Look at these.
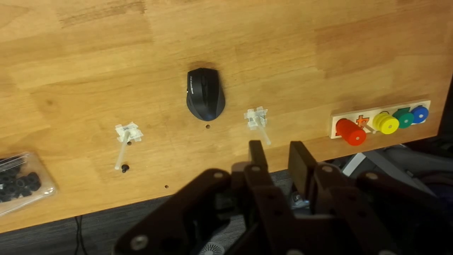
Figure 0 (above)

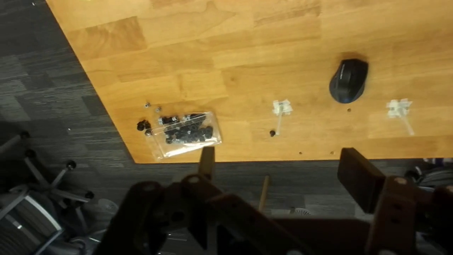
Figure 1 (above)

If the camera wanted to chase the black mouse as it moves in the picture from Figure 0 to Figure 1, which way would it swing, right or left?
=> right
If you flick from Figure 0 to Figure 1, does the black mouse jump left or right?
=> right
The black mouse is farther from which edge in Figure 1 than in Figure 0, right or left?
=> left
